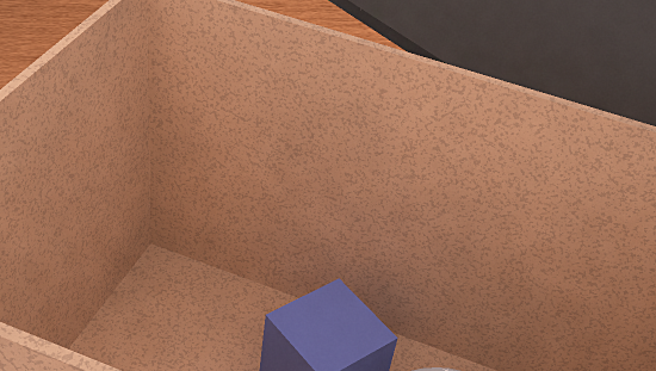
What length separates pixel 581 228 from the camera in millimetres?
517

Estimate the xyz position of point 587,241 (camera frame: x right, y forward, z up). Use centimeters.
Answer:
(15.0, 52.1, -3.2)

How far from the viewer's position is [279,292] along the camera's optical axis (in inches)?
25.25

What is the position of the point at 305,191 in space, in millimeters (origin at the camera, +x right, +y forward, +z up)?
(-14, 576, -4)

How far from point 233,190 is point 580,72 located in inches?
9.36

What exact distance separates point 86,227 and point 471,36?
0.960 feet

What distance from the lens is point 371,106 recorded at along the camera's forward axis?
1.702 feet

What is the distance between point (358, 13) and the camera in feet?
2.331

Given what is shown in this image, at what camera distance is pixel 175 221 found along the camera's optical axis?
63.8cm

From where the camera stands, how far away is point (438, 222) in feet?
1.812

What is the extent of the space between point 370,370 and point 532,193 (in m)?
0.146

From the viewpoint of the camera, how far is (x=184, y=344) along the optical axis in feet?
1.958

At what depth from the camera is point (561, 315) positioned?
56.2 centimetres

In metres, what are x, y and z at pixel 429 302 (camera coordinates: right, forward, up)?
(0.068, 0.596, -0.078)

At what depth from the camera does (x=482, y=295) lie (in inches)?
22.64
